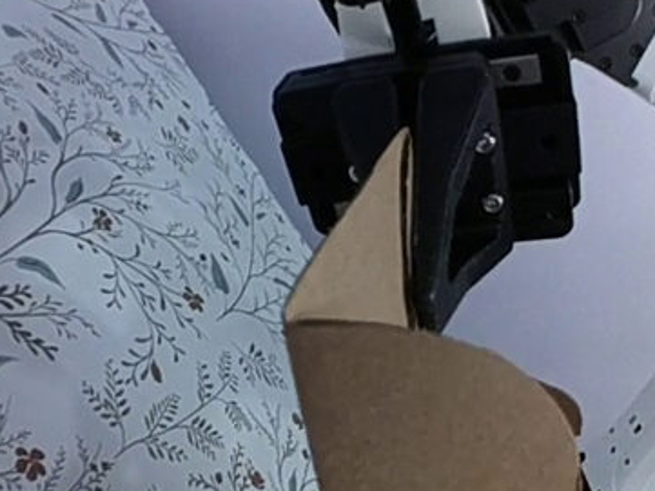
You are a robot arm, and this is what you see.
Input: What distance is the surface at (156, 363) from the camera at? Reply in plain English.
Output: Roughly 301 millimeters.
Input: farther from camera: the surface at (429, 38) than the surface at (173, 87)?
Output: no
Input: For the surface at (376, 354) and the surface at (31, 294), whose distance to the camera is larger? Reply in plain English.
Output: The surface at (31, 294) is the farther one.
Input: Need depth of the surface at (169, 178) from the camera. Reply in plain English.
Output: Around 433 millimeters.
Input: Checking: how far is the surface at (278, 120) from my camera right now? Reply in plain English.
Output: 202 millimeters, roughly.
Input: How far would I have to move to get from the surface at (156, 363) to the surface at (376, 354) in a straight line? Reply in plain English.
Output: About 244 millimeters.
